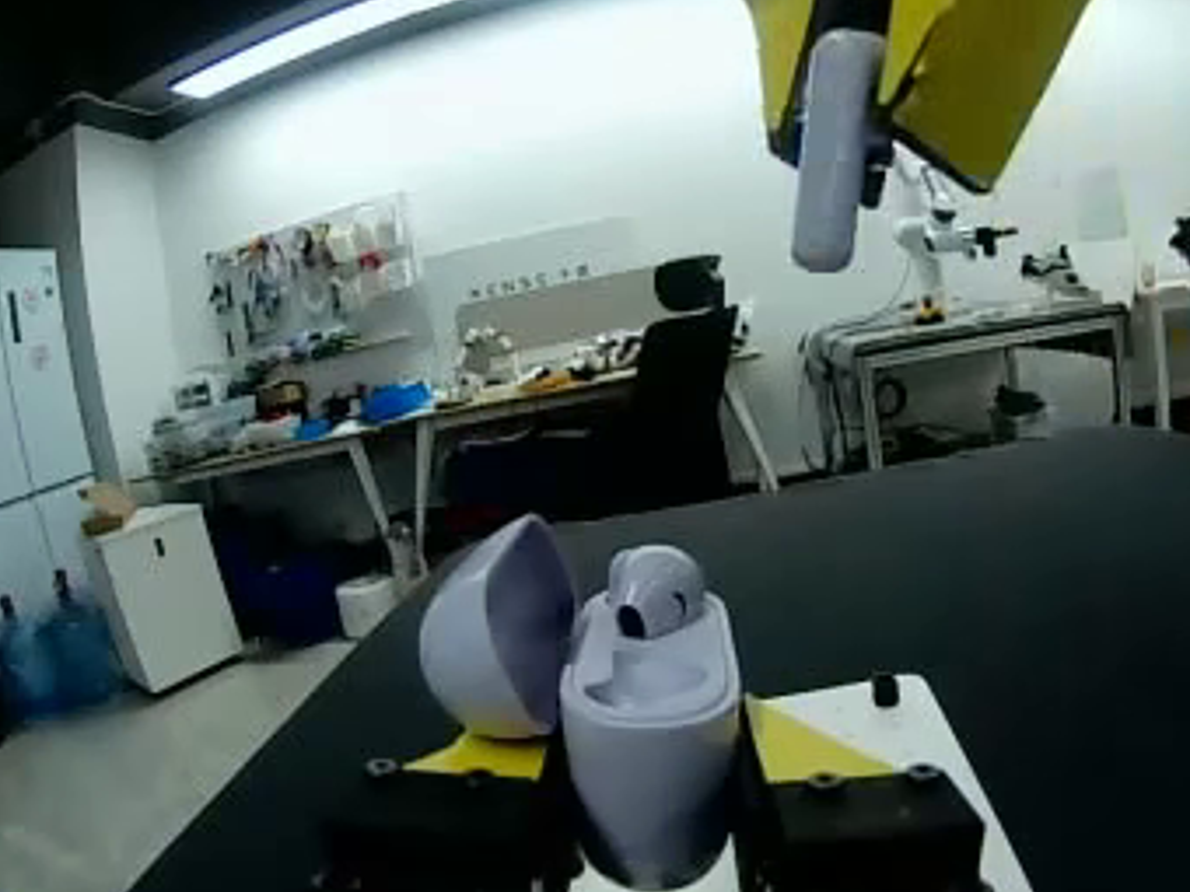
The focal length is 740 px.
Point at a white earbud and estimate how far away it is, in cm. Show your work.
Location: (656, 585)
Opposite edges: (607, 592), (705, 592)
Apparent size = 705 - 607 = 98 px
Real size ≈ 1.5 cm
Depth = focal length * real size / apparent size = 740 * 1.5 / 98 = 11.3 cm
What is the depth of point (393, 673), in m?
0.411
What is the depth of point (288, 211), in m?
3.127
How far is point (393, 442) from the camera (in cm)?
299.8
